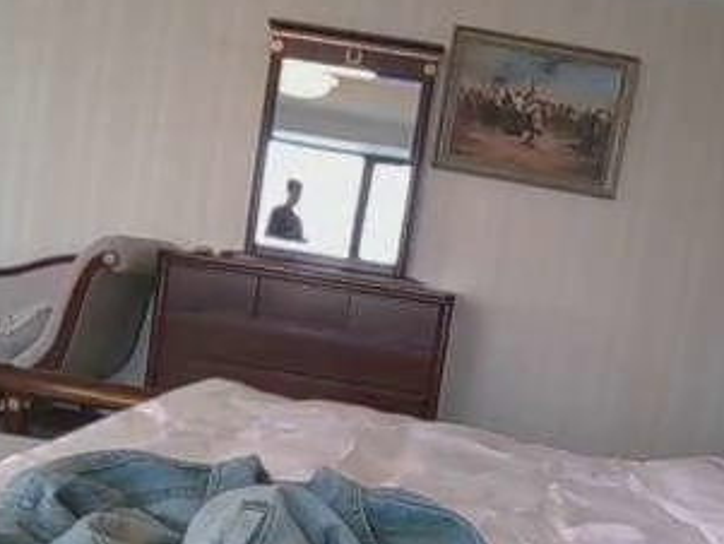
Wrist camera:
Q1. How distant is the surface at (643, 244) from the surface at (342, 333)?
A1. 141.6cm

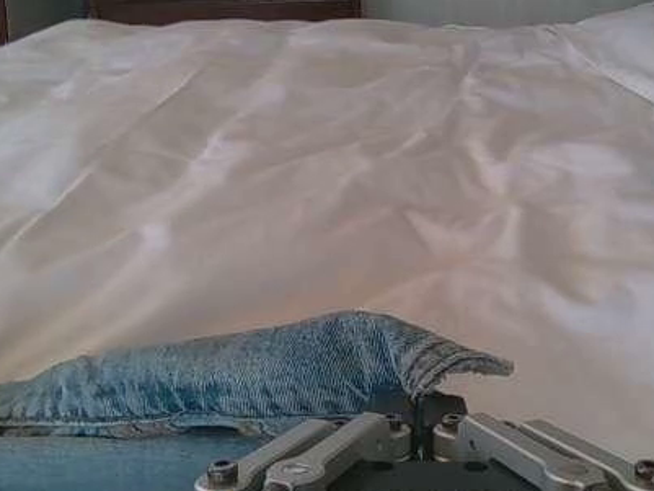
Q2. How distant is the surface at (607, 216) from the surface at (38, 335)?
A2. 40.0cm

